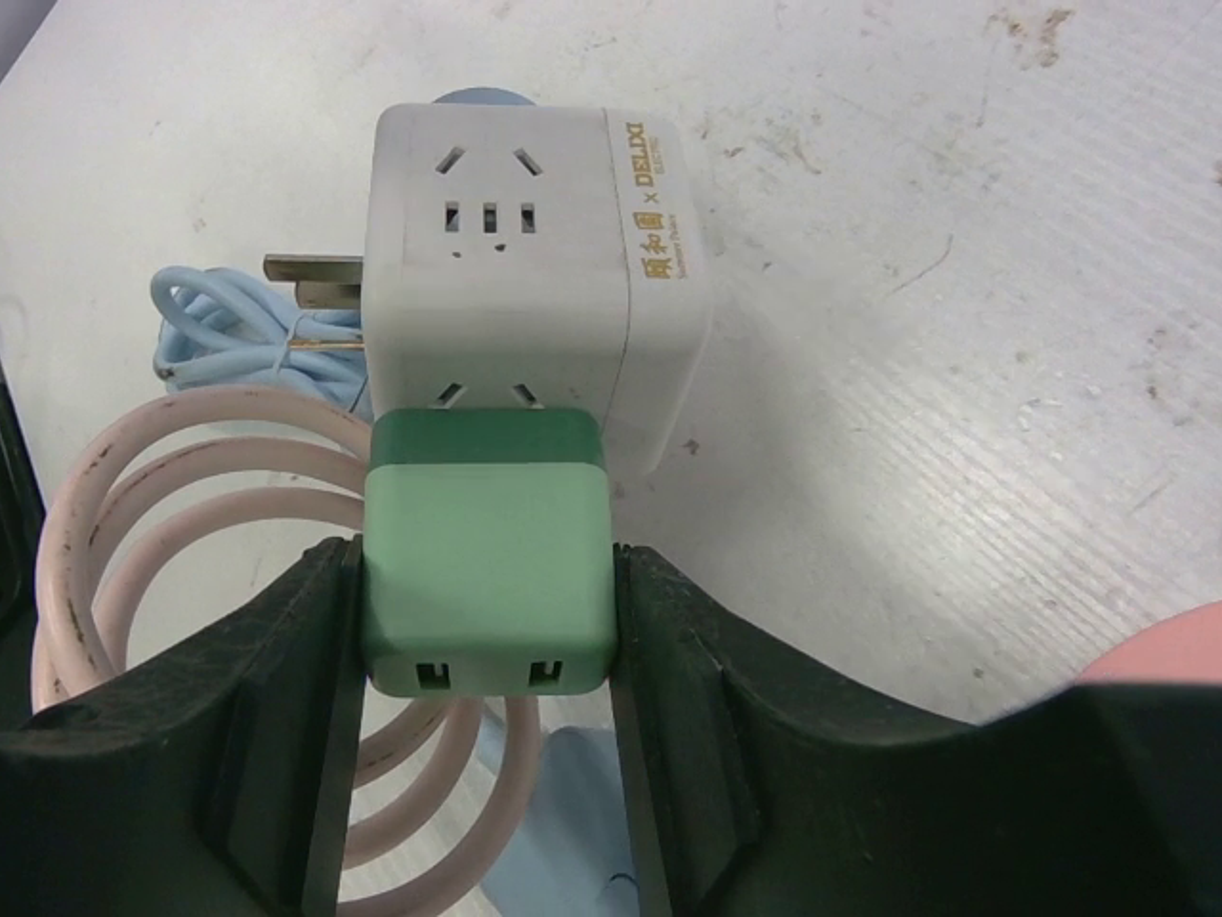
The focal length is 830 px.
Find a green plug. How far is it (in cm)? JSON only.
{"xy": [489, 591], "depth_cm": 12.7}
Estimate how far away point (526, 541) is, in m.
0.13
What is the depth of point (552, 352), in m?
0.14
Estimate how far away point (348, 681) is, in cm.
12.4
